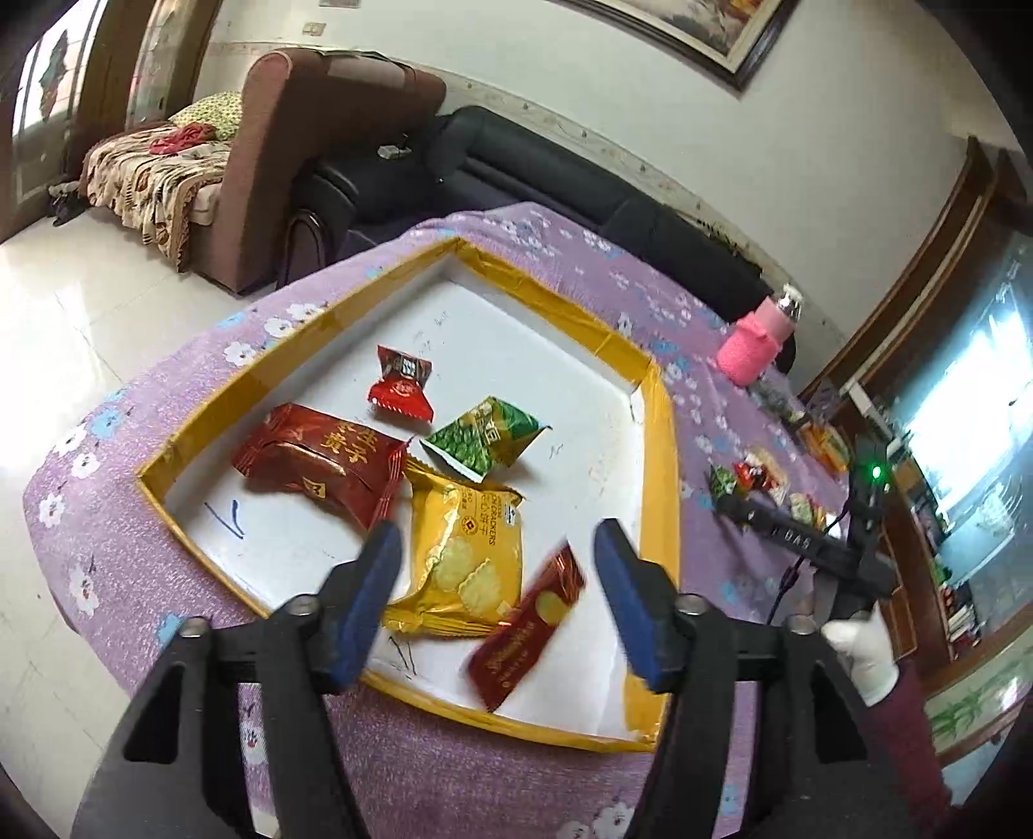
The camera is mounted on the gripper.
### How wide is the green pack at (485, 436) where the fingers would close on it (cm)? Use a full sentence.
The physical width of the green pack at (485, 436) comes out to 4.5 cm.

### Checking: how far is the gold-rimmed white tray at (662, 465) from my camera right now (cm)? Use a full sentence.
Relative to the camera, the gold-rimmed white tray at (662, 465) sits at a depth of 26.1 cm.

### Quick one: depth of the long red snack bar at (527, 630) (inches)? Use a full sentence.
The estimated depth of the long red snack bar at (527, 630) from the camera is 6.6 in.

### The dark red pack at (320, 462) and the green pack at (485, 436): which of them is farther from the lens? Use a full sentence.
Measured from the camera, the farther of the dark red pack at (320, 462) and the green pack at (485, 436) is the green pack.

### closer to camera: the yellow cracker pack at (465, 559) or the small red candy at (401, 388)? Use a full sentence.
Weighing the yellow cracker pack at (465, 559) against the small red candy at (401, 388) for camera distance, the nearer is the yellow cracker pack.

